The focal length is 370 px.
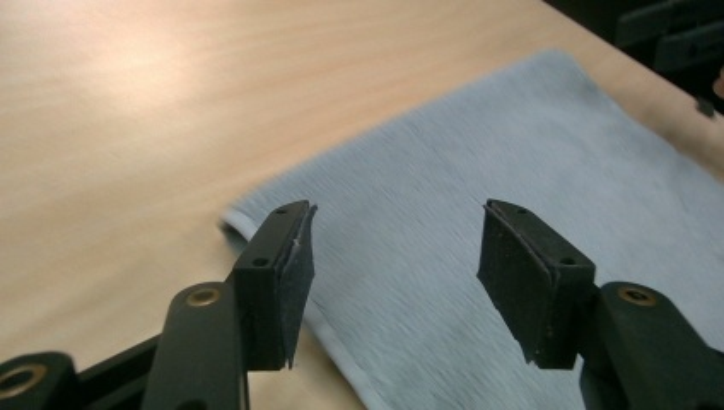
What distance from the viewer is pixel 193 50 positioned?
24.0 cm

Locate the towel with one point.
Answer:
(513,197)

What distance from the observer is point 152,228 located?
161 millimetres

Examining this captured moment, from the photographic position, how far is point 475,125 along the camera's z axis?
0.888 feet

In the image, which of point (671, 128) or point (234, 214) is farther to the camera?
point (671, 128)

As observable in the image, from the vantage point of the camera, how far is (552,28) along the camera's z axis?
1.550 feet

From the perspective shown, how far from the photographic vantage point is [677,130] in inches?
15.44

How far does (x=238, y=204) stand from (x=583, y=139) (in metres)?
0.285

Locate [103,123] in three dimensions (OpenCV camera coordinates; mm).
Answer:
(-131, -41, 185)

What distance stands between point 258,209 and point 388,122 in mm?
111

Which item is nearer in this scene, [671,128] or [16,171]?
[16,171]

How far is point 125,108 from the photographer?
0.641ft

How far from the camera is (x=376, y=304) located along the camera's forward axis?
0.551 feet

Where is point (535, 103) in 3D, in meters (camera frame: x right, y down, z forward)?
(0.148, -0.088, 0.317)

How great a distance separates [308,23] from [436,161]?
16.5 cm

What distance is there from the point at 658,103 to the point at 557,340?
48.7 centimetres

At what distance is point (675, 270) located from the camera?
24.5 centimetres

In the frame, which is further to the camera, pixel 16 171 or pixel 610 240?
pixel 610 240
